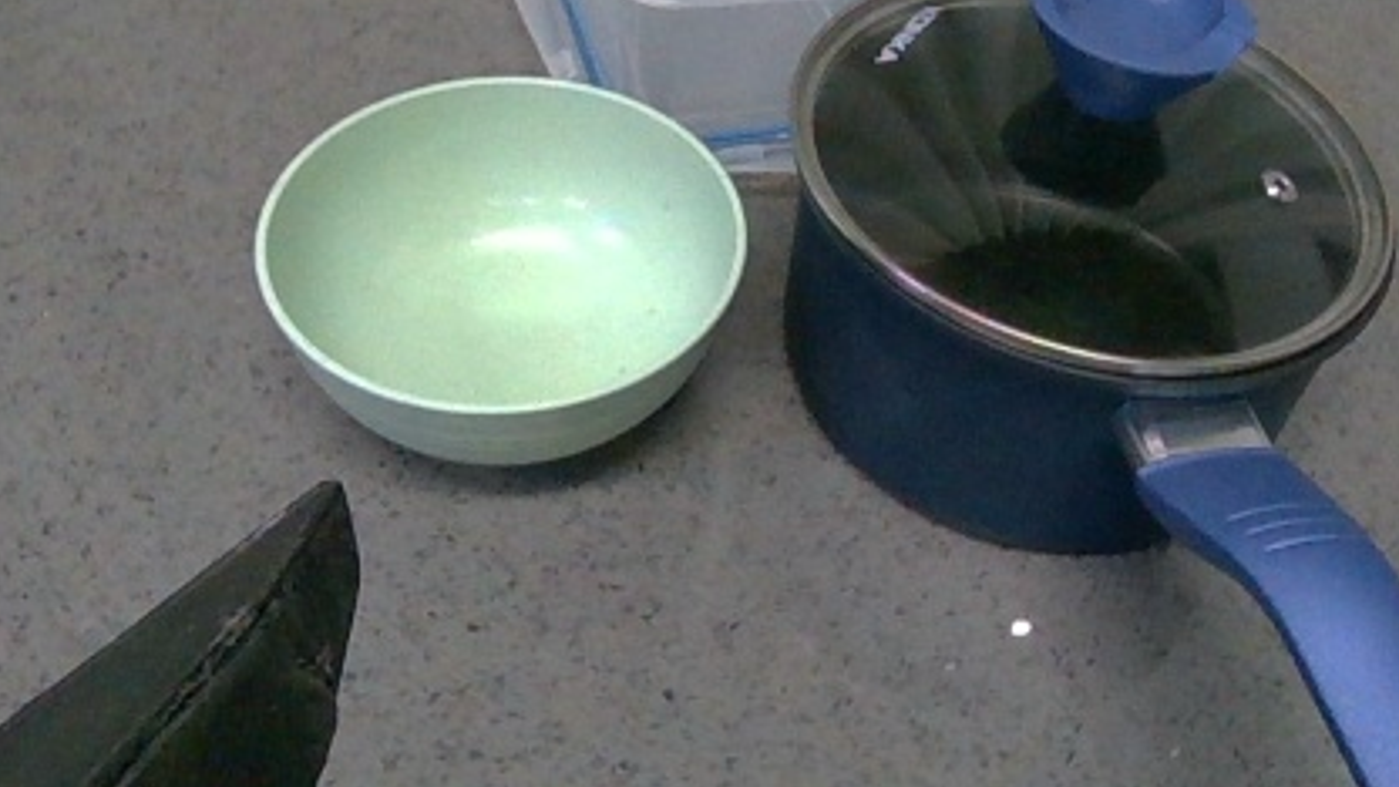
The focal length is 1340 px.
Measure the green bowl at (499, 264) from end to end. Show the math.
Actual span ≈ 12.9 cm
Opposite edges: (257, 270), (738, 270)
Span in pixels = 738 - 257 = 481 px
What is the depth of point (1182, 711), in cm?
34.7
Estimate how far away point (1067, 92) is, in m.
0.36
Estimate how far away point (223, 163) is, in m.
0.46
